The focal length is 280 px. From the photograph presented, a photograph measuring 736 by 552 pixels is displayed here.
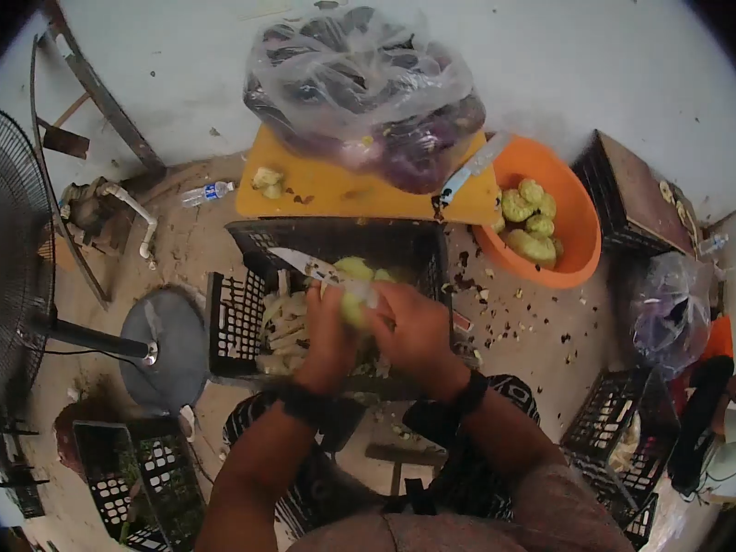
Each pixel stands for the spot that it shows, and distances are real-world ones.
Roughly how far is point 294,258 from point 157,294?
32.28 inches

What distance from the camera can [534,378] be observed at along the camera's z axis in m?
0.728

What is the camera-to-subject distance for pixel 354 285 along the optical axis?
0.292m

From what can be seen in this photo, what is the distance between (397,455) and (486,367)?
1.174ft

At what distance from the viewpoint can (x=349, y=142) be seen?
1.396 ft

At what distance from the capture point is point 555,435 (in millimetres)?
668

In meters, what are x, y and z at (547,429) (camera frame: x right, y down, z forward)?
(0.588, 0.487, 0.679)

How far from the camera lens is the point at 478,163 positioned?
60.2cm

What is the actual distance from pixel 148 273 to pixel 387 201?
2.918 ft

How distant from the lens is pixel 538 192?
2.559 feet

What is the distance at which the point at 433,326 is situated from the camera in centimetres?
27.3

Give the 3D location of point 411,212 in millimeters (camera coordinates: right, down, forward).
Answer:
(87, -127, 553)

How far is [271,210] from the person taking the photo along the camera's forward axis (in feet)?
1.860

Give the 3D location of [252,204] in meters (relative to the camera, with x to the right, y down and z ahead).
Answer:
(-0.249, -0.159, 0.567)

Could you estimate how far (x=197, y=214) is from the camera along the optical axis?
87.0cm
